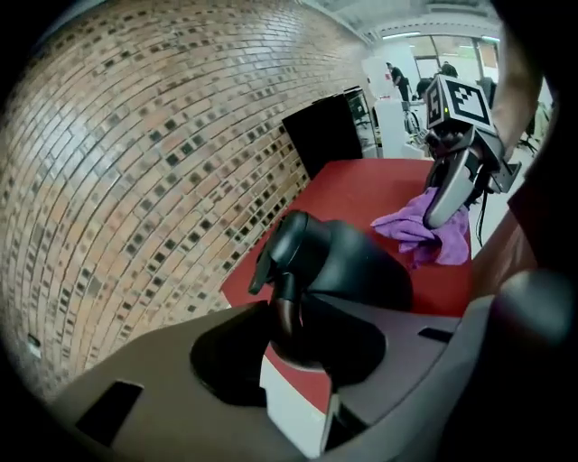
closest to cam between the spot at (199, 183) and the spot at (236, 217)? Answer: the spot at (199, 183)
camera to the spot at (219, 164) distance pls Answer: approximately 22.1 inches
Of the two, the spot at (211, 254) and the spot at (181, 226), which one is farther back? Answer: the spot at (211, 254)
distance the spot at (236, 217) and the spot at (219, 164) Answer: approximately 10.5 inches
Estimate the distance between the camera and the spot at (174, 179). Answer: approximately 17.7 inches
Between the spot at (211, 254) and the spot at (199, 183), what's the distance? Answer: approximately 13.4 inches
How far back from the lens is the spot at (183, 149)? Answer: approximately 17.3 inches
